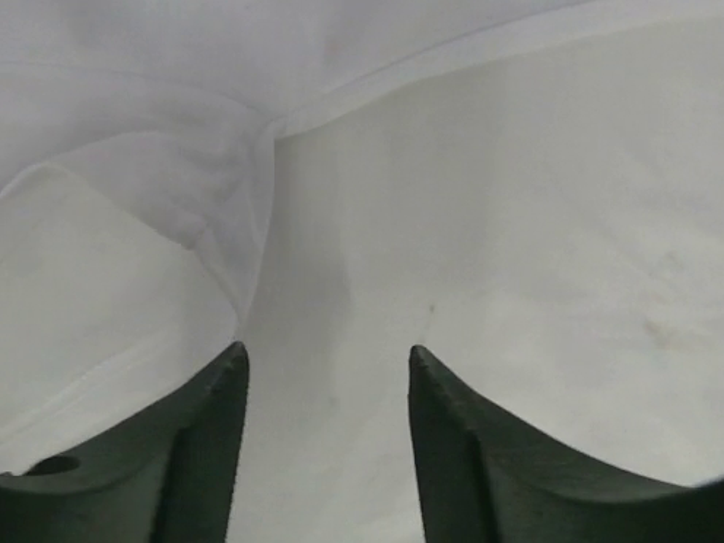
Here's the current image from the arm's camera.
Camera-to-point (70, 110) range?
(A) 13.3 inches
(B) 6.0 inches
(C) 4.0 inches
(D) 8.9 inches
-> B
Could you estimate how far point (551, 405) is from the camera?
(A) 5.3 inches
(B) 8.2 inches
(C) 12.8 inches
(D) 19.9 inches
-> B
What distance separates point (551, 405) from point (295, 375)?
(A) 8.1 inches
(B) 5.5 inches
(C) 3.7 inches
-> C
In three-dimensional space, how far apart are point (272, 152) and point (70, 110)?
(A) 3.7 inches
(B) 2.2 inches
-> B
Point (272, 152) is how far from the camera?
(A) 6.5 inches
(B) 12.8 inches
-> A
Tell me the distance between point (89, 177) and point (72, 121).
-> 0.6 inches.
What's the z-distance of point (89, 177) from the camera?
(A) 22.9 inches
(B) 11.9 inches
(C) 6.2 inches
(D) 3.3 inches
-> C
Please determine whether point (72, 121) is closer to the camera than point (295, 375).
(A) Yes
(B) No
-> A
